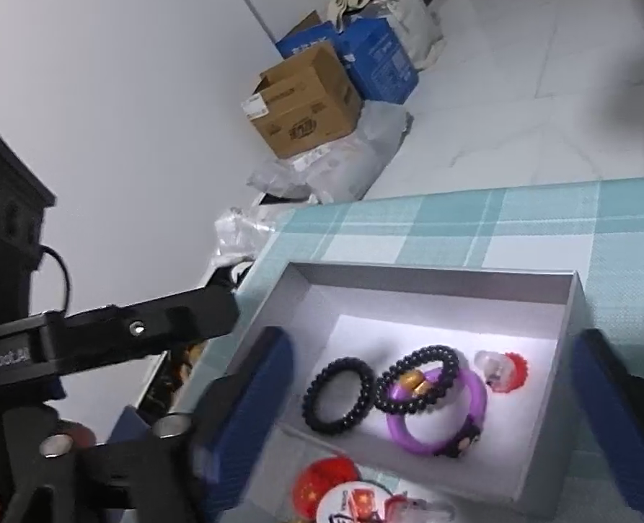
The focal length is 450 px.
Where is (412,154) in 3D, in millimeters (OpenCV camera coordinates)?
(245, -294, 1177)

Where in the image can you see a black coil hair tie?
(417, 381)

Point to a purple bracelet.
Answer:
(431,428)

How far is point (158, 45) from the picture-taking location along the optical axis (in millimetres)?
1054

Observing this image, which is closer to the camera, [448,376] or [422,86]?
[448,376]

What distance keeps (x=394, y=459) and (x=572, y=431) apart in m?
0.10

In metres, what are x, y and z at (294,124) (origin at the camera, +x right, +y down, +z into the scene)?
(-0.084, -0.370, 1.183)

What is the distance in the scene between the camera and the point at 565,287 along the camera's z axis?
0.553ft

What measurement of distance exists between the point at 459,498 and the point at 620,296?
136mm

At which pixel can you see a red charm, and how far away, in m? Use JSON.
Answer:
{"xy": [500, 371], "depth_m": 0.204}

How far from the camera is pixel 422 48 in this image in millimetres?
1457

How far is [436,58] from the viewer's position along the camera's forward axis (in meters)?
1.49

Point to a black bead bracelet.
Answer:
(337, 396)

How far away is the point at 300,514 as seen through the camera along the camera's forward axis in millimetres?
235

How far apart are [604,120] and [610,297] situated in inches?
34.23

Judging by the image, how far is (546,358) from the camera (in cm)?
20.6

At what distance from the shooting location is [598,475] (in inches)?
6.05

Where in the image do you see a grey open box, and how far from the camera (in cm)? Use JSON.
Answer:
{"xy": [557, 443], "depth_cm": 14.8}

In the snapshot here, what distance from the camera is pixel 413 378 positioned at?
23.1 centimetres

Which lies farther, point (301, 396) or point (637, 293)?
point (301, 396)

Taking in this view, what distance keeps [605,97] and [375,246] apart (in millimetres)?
912

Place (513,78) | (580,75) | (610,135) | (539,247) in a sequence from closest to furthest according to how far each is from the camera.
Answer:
(539,247), (610,135), (580,75), (513,78)
